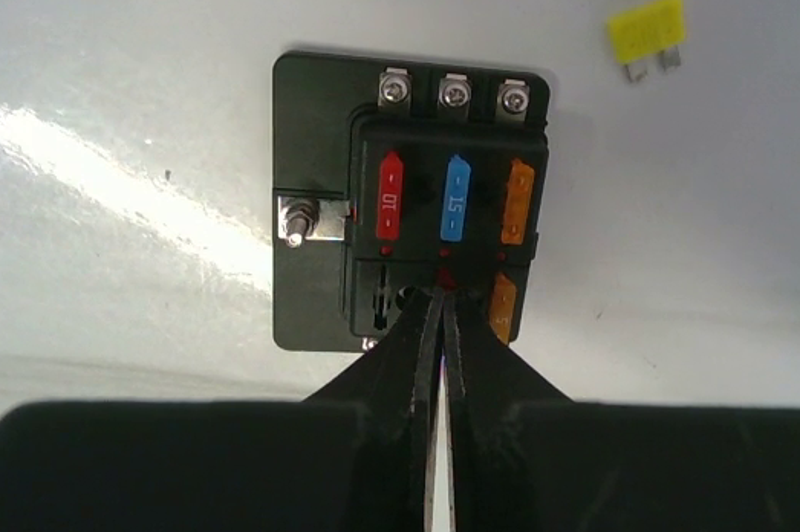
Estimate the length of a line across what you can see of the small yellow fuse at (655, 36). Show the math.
Physical size ≈ 1.9 cm
Edges: (615, 52), (684, 26)
Apparent size = √((684 − 615)² + (52 − 26)²) = 74 px
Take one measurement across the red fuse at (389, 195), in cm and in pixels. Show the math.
Physical size ≈ 2.1 cm
Edges: (387, 239), (392, 152)
Apparent size = √((392 − 387)² + (239 − 152)²) = 87 px
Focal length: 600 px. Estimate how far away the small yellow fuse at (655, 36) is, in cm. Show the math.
Depth = focal length × physical size / apparent size = 600 × 1.9 / 74 = 15.4 cm
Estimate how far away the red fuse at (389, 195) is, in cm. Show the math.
Depth = focal length × physical size / apparent size = 600 × 2.1 / 87 = 14.5 cm
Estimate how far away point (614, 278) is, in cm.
18.0
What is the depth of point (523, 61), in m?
0.152
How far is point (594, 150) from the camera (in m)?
0.164
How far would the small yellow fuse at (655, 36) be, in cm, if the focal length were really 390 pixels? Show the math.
Depth = focal length × physical size / apparent size = 390 × 1.9 / 74 = 10.0 cm
